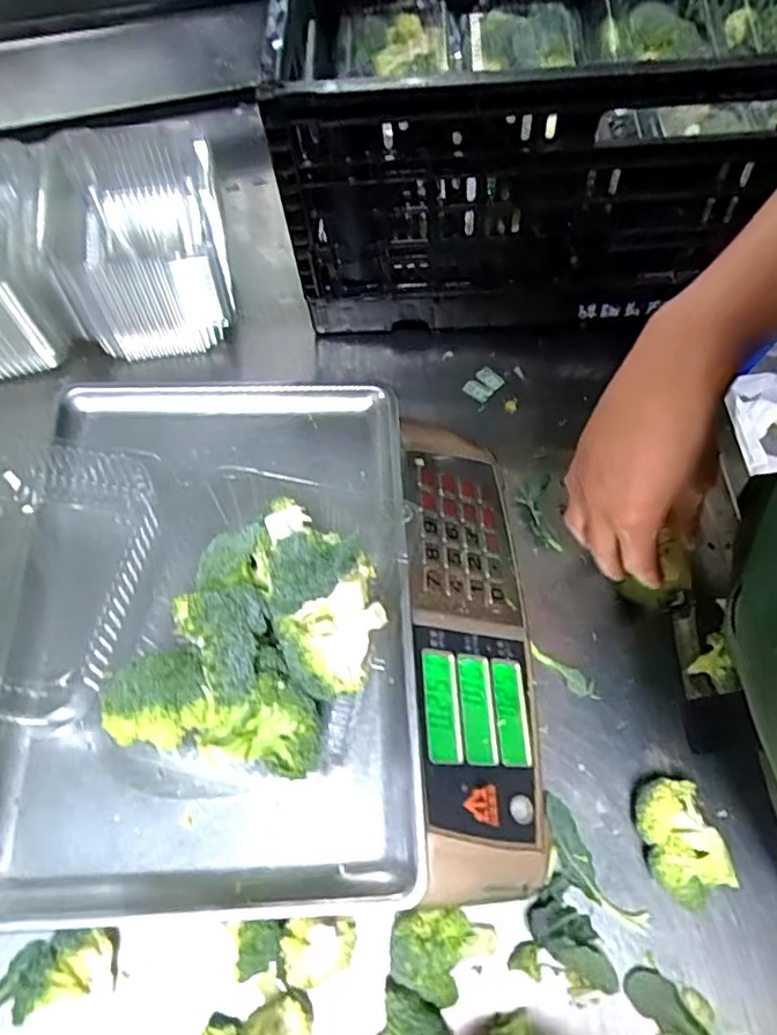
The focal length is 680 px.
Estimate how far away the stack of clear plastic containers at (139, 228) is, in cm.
60.9
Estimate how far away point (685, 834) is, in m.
0.439
